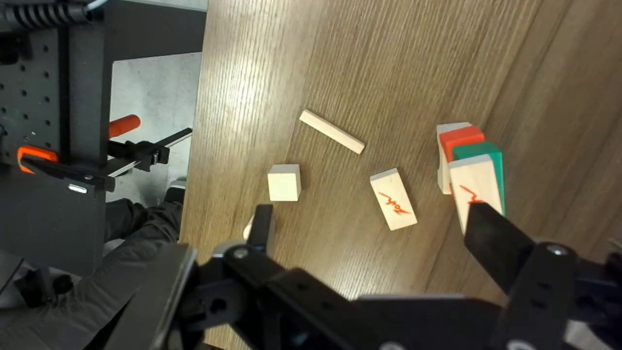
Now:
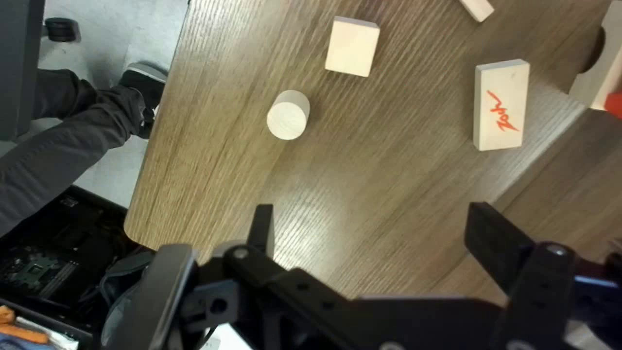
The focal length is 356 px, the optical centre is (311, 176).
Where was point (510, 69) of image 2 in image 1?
[387, 177]
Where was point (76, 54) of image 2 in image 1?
[129, 182]
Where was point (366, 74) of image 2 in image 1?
[296, 199]
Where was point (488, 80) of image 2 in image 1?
[377, 186]
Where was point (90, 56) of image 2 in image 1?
[140, 181]
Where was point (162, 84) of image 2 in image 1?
hidden
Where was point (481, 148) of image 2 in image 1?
[391, 228]
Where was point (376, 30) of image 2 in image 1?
[293, 174]
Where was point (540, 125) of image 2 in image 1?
[430, 204]
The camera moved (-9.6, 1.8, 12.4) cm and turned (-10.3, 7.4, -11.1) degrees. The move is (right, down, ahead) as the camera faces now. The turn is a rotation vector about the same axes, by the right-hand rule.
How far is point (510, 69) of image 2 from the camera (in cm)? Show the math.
Same point in image 1: (387, 177)
Lens distortion: small
Without the rotation = (387, 177) rotated by (10.3, -7.4, 11.1) degrees = (345, 123)
Shift in x = 345 − 510 = -165 px
Pixels from centre = 345 − 311 = 34 px
Depth = (focal length × move right − pixels from centre × move ahead) ÷ shift = (356 × (-9.6) − 34 × 12.4) ÷ (-165) = (-3417.6 − 421.6) ÷ (-165) = -3839.2 ÷ (-165) = 23.3 cm
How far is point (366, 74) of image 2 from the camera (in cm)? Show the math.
Same point in image 1: (296, 199)
Lens distortion: small
Without the rotation = (296, 199) rotated by (10.3, -7.4, 11.1) degrees = (251, 127)
Shift in x = 251 − 366 = -115 px
Pixels from centre = 251 − 311 = -60 px
Depth = (focal length × move right − pixels from centre × move ahead) ÷ shift = (356 × (-9.6) − (-60) × 12.4) ÷ (-115) = (-3417.6 − (-744)) ÷ (-115) = -2673.6 ÷ (-115) = 23.2 cm
